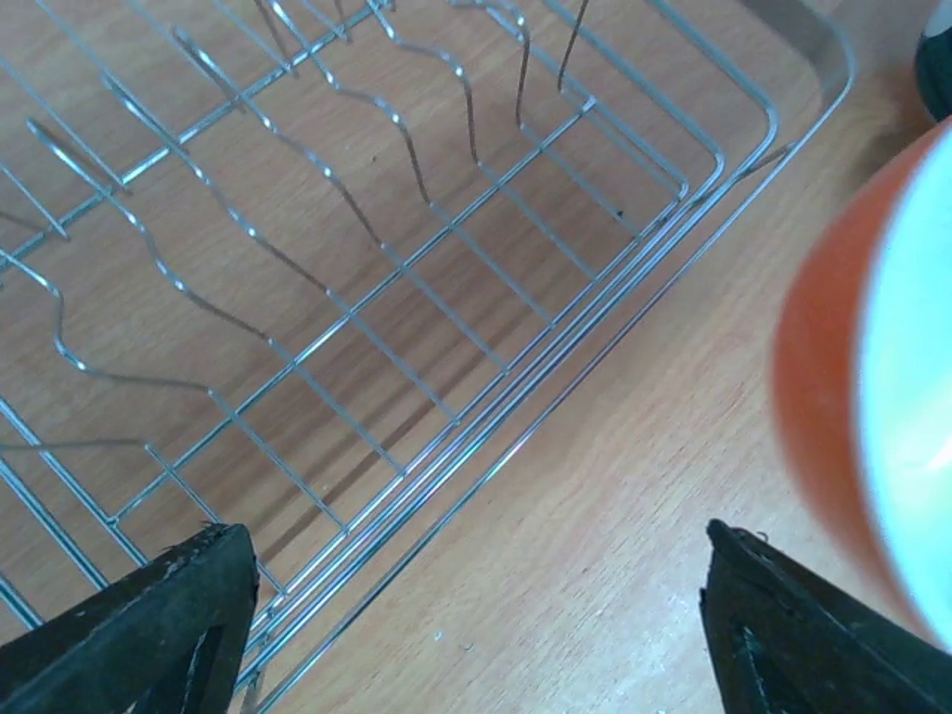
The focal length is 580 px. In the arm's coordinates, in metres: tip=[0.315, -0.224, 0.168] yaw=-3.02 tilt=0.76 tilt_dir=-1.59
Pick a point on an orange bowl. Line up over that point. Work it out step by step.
Orange bowl: pixel (864, 333)
Where the gripper would land: (424, 542)
Error right in the picture ≈ 0.059 m
Error up in the picture ≈ 0.034 m
Picture right, in the arm's axes = (cos(yaw), sin(yaw)) = (cos(-3.02), sin(-3.02)) = (-0.993, -0.121)
Picture up, in the arm's axes = (-sin(yaw), cos(yaw)) = (0.121, -0.993)
Move = error right × picture right + error up × picture up = 0.059 × (-0.993, -0.121) + 0.034 × (0.121, -0.993) = (-0.054, -0.041) m
Target = tip + move = (0.315, -0.224) + (-0.054, -0.041) = (0.261, -0.265) m
Distance to move = √((-0.054)² + (-0.041)²) = 0.068 m
Already lined up (within 0.02 m)? 0.068 ≥ 0.02, so no
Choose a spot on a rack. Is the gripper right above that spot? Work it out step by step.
Rack: pixel (213, 333)
Where the gripper would land: (424, 542)
Error right in the picture ≈ -0.096 m
Error up in the picture ≈ 0.086 m
Picture right, in the arm's axes = (cos(yaw), sin(yaw)) = (cos(-3.02), sin(-3.02)) = (-0.993, -0.121)
Picture up, in the arm's axes = (-sin(yaw), cos(yaw)) = (0.121, -0.993)
Move = error right × picture right + error up × picture up = -0.096 × (-0.993, -0.121) + 0.086 × (0.121, -0.993) = (0.106, -0.074) m
Target = tip + move = (0.315, -0.224) + (0.106, -0.074) = (0.421, -0.298) m
Distance to move = √(0.106² + (-0.074)²) = 0.129 m
Lined up (within 0.02 m)? 0.129 ≥ 0.02, so no
